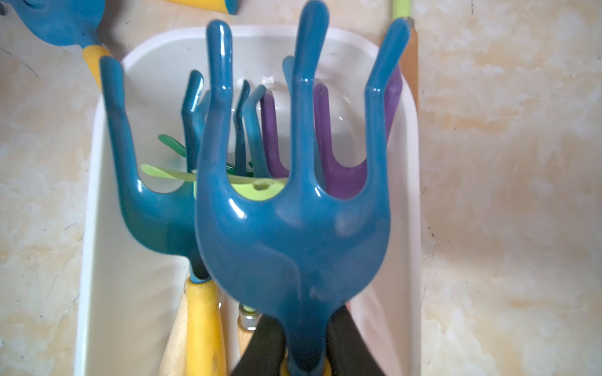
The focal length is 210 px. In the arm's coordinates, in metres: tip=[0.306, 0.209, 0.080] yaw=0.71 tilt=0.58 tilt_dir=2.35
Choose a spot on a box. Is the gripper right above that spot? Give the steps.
Box: pixel (107, 276)
Spot straight below the gripper: (304, 305)
Error right in the image ≈ -0.102 m
Error up in the image ≈ 0.007 m
Image right, in the arm's axes = (cos(yaw), sin(yaw)) = (cos(0.71), sin(0.71)) = (0.758, 0.652)
Image up, in the arm's axes = (-sin(yaw), cos(yaw)) = (-0.652, 0.758)
Move = error right × image right + error up × image up = -0.102 × (0.758, 0.652) + 0.007 × (-0.652, 0.758) = (-0.082, -0.061) m
Goal = tip + move = (0.306, 0.209) + (-0.082, -0.061) = (0.224, 0.148) m
Length of the move = √((-0.082)² + (-0.061)²) = 0.102 m
Lined up (within 0.02 m)? 0.102 ≥ 0.02, so no
